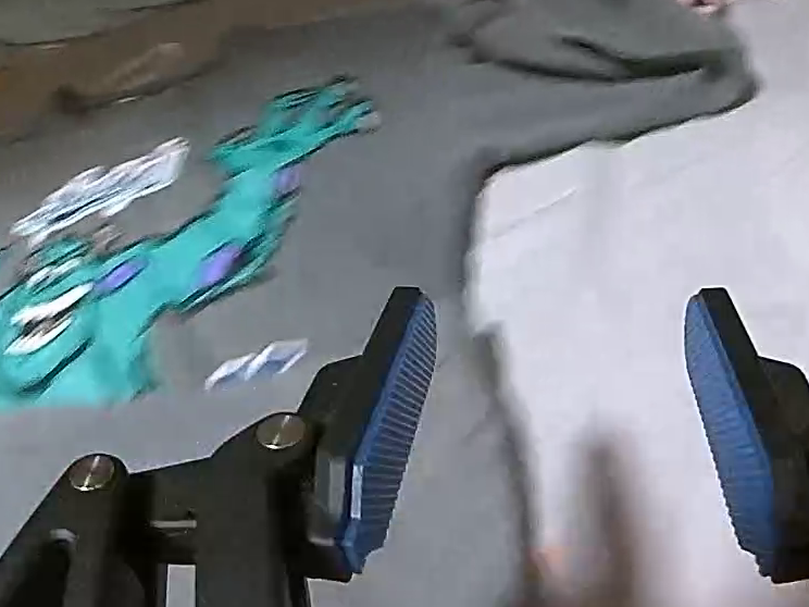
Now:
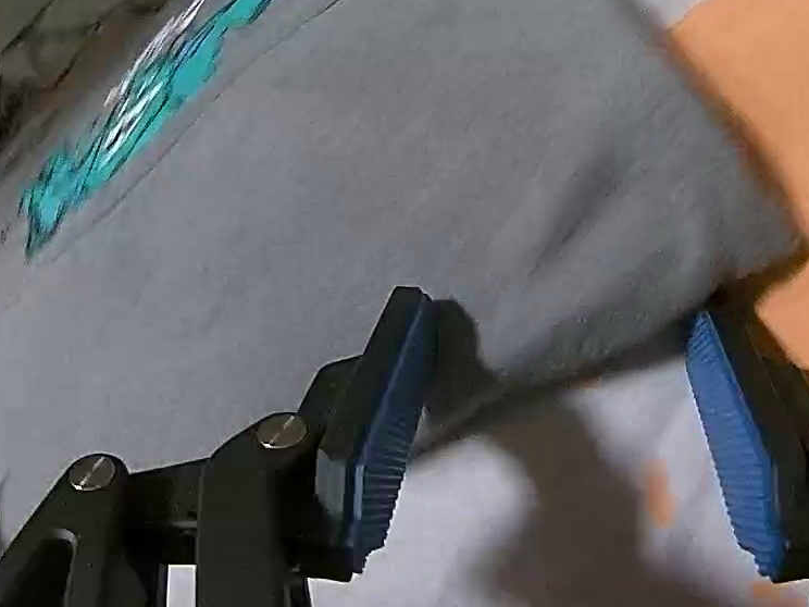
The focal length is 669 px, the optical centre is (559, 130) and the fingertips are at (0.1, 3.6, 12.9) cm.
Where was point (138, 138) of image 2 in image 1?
[58, 369]
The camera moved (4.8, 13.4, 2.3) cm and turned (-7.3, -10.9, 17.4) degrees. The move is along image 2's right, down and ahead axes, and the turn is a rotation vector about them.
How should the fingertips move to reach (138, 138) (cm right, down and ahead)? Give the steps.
Same point in image 1: (58, 369)
Lens distortion: too large to triangulate
Estimated depth: about 26.3 cm
Right of the camera: about -19.3 cm
Down from the camera: about 0.4 cm
From the fingertips = (right, down, depth) - fingertips = (-19.3, 0.4, 26.3) - (0.1, 3.6, 12.9) = (-19.4, -3.2, 13.4) cm
If I closed now, would that point be between the fingertips? no
